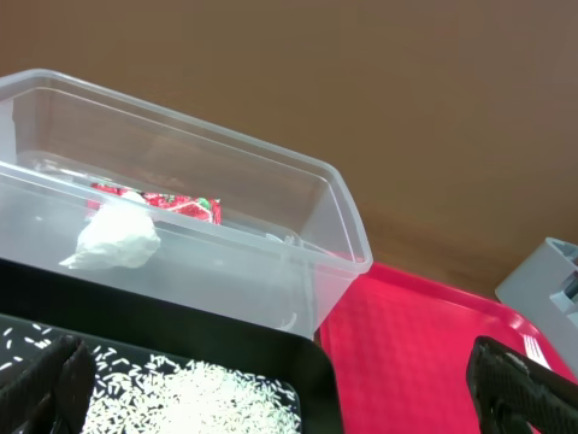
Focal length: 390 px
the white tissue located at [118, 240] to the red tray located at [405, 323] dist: 29.9 centimetres
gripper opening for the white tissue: 5.3 centimetres
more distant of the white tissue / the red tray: The red tray
